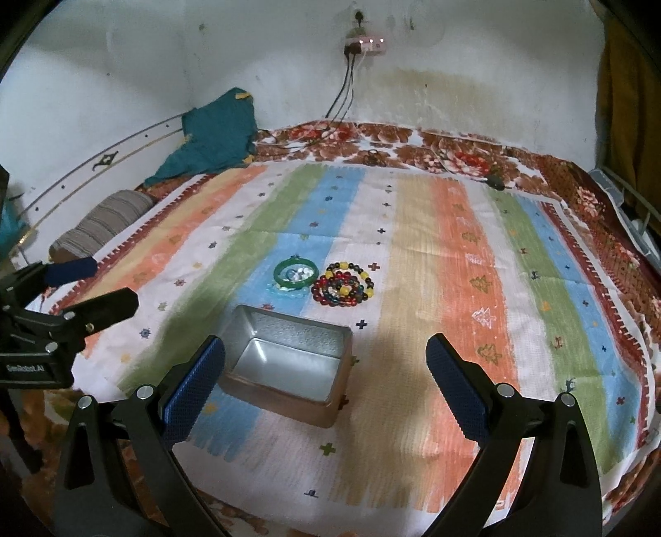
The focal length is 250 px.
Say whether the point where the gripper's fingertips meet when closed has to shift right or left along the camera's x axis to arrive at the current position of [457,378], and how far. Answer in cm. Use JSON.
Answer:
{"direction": "right", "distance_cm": 4.7}

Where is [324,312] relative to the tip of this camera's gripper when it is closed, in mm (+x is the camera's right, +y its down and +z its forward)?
(-9, 25, 233)

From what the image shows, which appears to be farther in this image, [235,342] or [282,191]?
[282,191]

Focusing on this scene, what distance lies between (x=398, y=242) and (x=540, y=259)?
337 millimetres

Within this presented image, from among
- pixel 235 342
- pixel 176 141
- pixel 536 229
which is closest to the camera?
pixel 235 342

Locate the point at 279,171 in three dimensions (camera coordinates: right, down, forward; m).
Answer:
(-0.163, -0.321, 0.774)

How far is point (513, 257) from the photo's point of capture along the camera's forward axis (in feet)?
1.39

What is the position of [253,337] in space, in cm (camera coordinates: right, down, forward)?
(-10.1, 8.9, 31.8)

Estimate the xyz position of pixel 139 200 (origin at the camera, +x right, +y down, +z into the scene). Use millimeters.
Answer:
(-638, -233, 651)

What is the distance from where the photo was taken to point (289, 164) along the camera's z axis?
816 millimetres

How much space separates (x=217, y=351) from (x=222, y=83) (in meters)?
1.40

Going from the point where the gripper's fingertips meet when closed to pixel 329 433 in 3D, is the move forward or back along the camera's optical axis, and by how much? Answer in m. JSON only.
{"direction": "forward", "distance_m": 0.097}

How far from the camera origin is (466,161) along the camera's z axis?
756 millimetres

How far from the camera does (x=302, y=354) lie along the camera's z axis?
30.5 cm

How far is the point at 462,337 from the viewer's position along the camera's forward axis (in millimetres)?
309

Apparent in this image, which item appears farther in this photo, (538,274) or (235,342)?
(538,274)

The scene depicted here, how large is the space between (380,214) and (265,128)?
892 millimetres

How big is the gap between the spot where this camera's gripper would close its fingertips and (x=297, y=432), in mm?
171

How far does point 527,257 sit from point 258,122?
122.8 centimetres

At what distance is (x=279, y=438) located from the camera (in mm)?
219

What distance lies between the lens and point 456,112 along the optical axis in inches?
31.42

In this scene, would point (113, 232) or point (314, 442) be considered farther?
point (113, 232)

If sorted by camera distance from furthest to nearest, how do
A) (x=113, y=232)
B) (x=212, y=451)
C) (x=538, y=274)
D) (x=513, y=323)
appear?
(x=113, y=232), (x=538, y=274), (x=513, y=323), (x=212, y=451)

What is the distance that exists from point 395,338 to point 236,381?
204 millimetres

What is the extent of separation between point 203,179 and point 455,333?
901mm

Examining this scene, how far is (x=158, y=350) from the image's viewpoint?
30.2cm

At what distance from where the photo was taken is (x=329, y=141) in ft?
3.07
